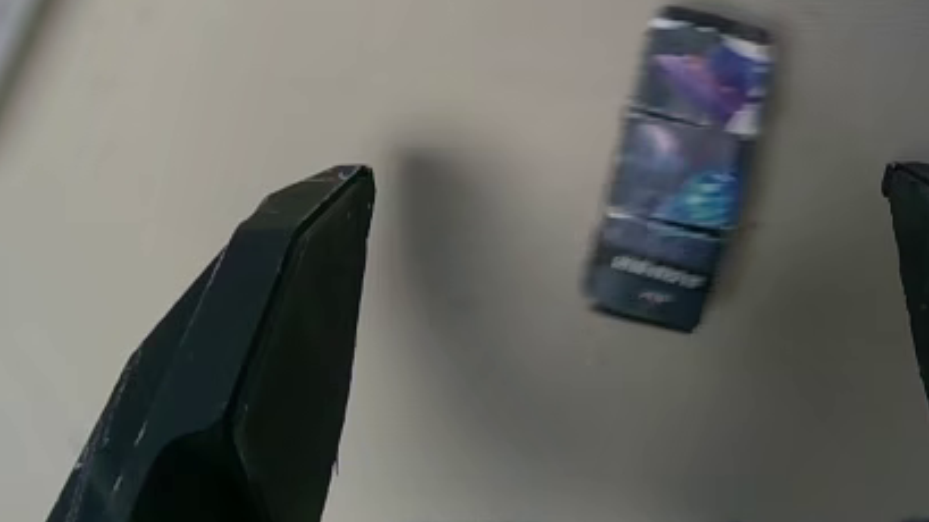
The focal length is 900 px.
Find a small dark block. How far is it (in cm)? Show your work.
Position in the image: (682, 171)
Opposite edges: (646, 322), (722, 14)
Span in the image = √((722 - 646)² + (322 - 14)²) = 317 px
Actual span ≈ 4.2 cm
Distance from the camera = focal length × actual span / span in the image = 900 × 4.2 / 317 = 11.9 cm
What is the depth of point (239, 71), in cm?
12.9
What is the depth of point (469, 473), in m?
0.135
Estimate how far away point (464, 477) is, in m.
0.135
